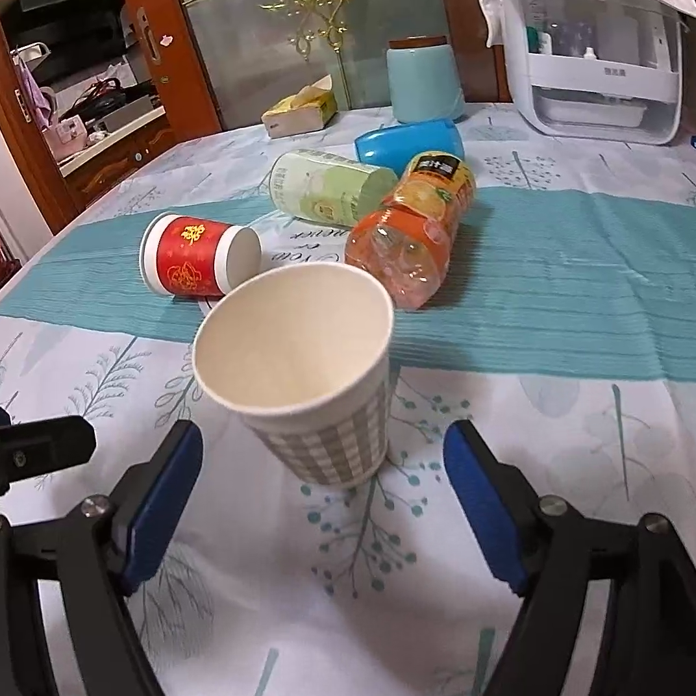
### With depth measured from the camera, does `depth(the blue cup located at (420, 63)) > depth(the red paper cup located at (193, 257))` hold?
yes

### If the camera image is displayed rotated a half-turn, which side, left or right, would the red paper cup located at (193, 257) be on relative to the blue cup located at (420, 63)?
right

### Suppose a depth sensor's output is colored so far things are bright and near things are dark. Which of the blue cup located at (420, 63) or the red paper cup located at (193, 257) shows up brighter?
the blue cup

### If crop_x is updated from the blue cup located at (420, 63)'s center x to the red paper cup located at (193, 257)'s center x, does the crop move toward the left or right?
left

